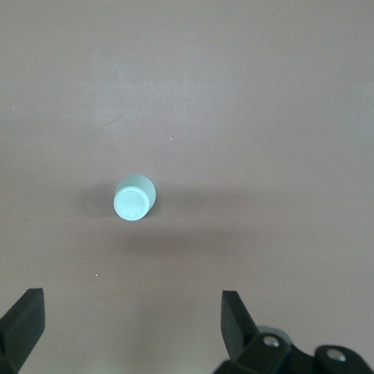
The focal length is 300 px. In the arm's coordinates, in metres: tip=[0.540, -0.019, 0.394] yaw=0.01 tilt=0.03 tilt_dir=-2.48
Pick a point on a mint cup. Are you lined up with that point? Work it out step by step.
Mint cup: at (134, 198)
Spot straight below the gripper: (153, 194)
Error right in the picture: about -0.028 m
Error up in the picture: about 0.002 m
Picture right, in the arm's axes = (cos(yaw), sin(yaw)) = (cos(0.01), sin(0.01)) = (1.000, 0.010)
Picture up, in the arm's axes = (-sin(yaw), cos(yaw)) = (-0.010, 1.000)
Move = error right * picture right + error up * picture up = -0.028 * (1.000, 0.010) + 0.002 * (-0.010, 1.000) = (-0.028, 0.002) m
Target = tip + move = (0.540, -0.019) + (-0.028, 0.002) = (0.512, -0.017) m
Distance to move = sqrt((-0.028)^2 + 0.002^2) = 0.028 m
Lined up (within 0.02 m)? 0.028 >= 0.02, so no
